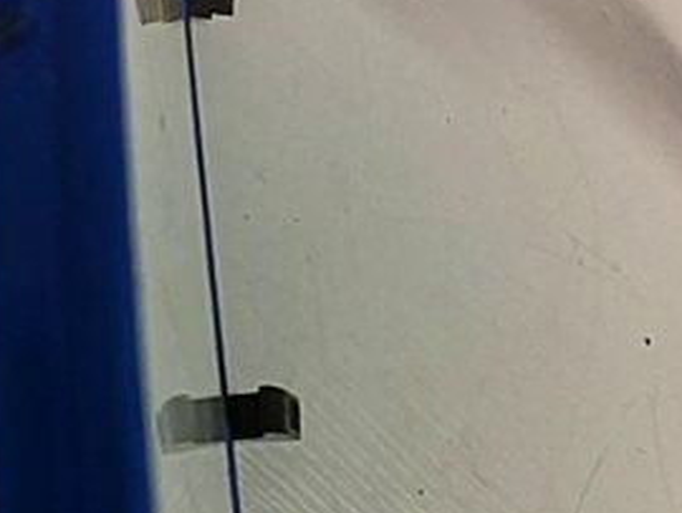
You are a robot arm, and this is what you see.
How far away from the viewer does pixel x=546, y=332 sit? About 362 mm.
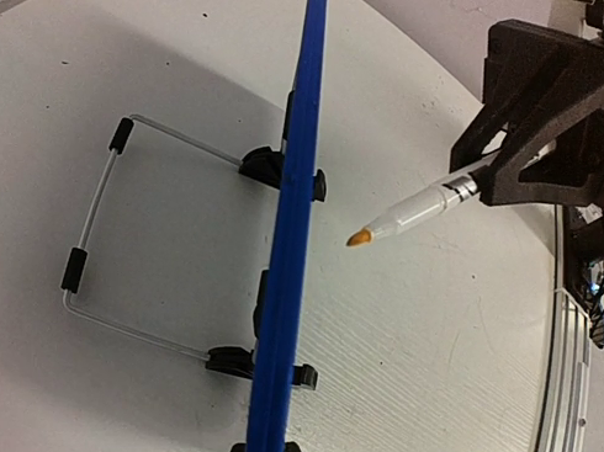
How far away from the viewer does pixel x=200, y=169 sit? About 315 mm.
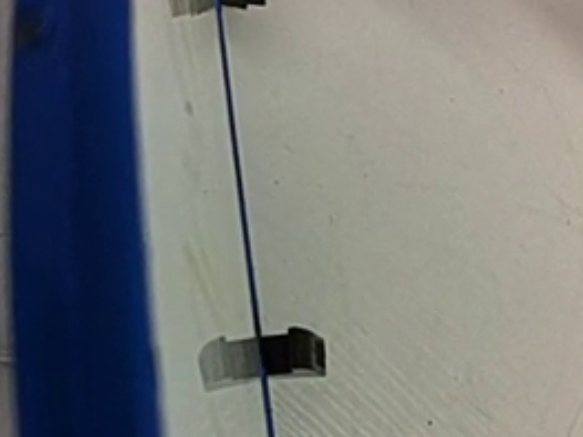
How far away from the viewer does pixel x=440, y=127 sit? About 354 mm.
